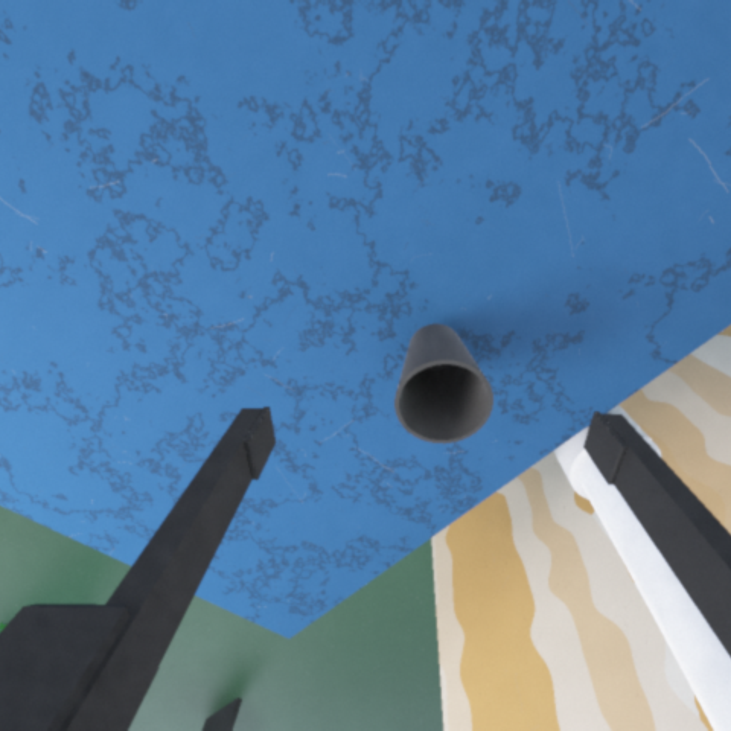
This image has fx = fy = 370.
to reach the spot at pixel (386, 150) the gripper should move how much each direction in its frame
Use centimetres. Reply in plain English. Along the gripper's own axes, the spot at pixel (386, 150) is offset from the fingertips by 2.2 cm left, 8.8 cm up and 20.9 cm forward.
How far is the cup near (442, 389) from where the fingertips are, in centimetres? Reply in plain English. From the fingertips, the distance to the cup near (442, 389) comes to 19.6 cm.
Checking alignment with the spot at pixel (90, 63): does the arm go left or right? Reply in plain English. In the photo, the spot at pixel (90, 63) is found to the left of the gripper.
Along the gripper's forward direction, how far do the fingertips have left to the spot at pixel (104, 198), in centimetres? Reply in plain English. Along the gripper's pointing direction, the spot at pixel (104, 198) lies ahead of the fingertips by 21.0 cm.
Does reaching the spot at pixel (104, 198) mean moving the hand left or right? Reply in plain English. Aligning the TCP with the spot at pixel (104, 198) requires a shift to the left.
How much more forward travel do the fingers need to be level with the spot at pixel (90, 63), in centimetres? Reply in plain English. In the pointing direction, the distance still to close between the jaws and the spot at pixel (90, 63) is 21.1 cm.
